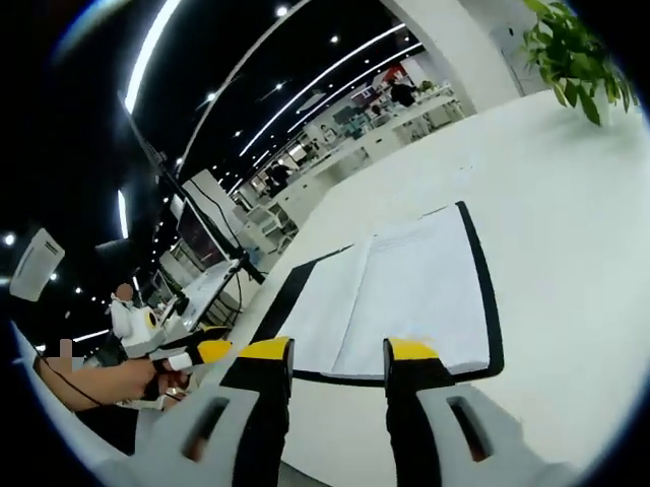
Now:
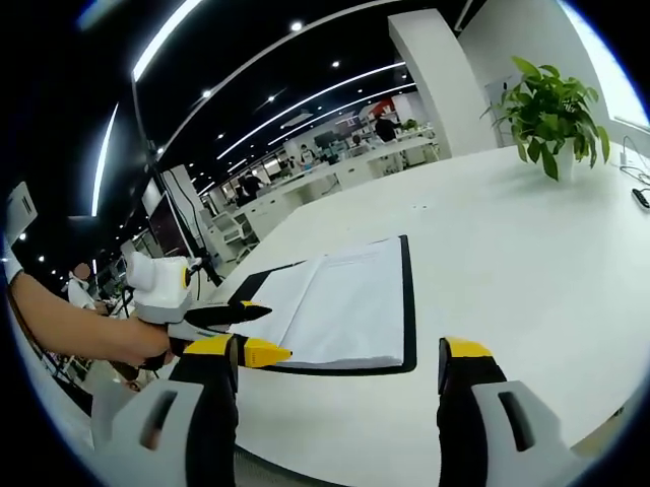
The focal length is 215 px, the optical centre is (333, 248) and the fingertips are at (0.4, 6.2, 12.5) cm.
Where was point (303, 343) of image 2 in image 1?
[368, 345]
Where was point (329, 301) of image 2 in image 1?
[392, 290]
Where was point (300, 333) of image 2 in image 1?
[363, 332]
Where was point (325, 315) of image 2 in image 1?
[390, 307]
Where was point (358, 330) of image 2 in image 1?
[434, 320]
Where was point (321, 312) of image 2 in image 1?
[385, 305]
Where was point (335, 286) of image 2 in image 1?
[395, 271]
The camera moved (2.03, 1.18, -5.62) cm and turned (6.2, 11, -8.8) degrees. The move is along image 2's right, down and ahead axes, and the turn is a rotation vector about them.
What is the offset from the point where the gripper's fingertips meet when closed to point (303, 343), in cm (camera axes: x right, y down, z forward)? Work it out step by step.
In image 1: (368, 345)
Lens distortion: small
Without the rotation = (368, 345) rotated by (-6.2, -11, 8.8) degrees = (310, 375)
Disparity in y = 375 - 343 = 32 px
Pixels from centre = 375 - 248 = 127 px
Depth = (focal length × move down - pixels from centre × move ahead) / disparity = (215 × 1.18 - 127 × (-5.62)) / 32 = (253.7 - (-713.74)) / 32 = 967.44 / 32 = 30.2 cm
Right of the camera ≈ -4.7 cm
Down from the camera ≈ 14.6 cm
Offset = (right, down, depth) - fingertips = (-4.7, 14.6, 30.2) - (0.4, 6.2, 12.5) = (-5.1, 8.4, 17.7) cm
Between the fingers? no
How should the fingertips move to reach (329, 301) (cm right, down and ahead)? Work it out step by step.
In image 1: (392, 290)
Lens distortion: small
Without the rotation = (392, 290) rotated by (-6.2, -11, 8.8) degrees = (342, 319)
Disparity in y = 319 - 301 = 18 px
Pixels from centre = 319 - 248 = 71 px
Depth = (focal length × move down - pixels from centre × move ahead) / disparity = (215 × 1.18 - 71 × (-5.62)) / 18 = (253.7 - (-399.02)) / 18 = 652.72 / 18 = 36.3 cm
Right of the camera ≈ -0.7 cm
Down from the camera ≈ 9.3 cm
Offset = (right, down, depth) - fingertips = (-0.7, 9.3, 36.3) - (0.4, 6.2, 12.5) = (-1.1, 3.1, 23.8) cm
Between the fingers? no
